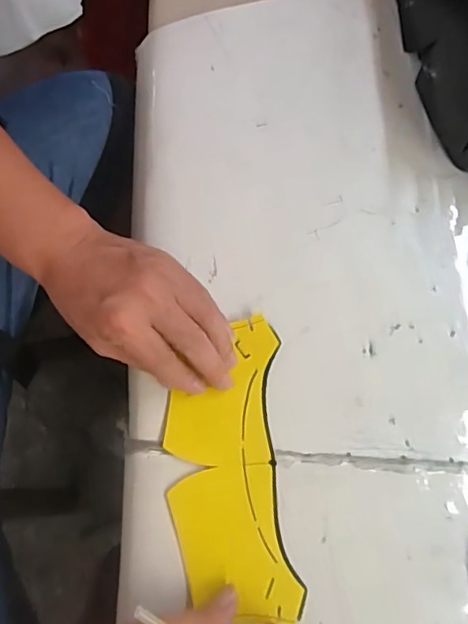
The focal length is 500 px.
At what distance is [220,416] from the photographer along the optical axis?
1.237ft

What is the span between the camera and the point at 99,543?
99.7 centimetres

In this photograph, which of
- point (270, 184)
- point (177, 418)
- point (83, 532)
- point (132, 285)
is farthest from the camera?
point (83, 532)

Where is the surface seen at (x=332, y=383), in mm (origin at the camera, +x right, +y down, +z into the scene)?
(70, 51, 398)

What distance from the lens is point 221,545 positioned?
1.204 ft

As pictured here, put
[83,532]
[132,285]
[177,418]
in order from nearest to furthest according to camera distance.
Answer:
[132,285], [177,418], [83,532]

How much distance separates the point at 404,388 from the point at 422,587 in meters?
0.13

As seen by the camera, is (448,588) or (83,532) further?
(83,532)

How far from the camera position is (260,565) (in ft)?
1.21

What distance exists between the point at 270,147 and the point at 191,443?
9.84 inches

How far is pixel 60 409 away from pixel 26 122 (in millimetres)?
732

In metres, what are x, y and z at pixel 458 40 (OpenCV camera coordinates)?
(0.177, -0.223, 0.416)

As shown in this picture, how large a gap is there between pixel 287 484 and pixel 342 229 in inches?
7.92

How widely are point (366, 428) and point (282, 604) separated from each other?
0.13 metres

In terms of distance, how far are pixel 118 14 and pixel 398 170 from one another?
53.6cm

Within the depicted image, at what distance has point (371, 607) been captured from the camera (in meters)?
0.38

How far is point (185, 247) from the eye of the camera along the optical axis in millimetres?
395

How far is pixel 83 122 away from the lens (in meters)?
0.44

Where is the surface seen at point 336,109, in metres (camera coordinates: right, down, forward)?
(0.085, -0.180, 0.437)

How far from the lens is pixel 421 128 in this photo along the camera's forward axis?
444mm

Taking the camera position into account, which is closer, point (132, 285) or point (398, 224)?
point (132, 285)

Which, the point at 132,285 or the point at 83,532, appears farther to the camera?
the point at 83,532

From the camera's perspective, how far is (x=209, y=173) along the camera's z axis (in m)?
0.41
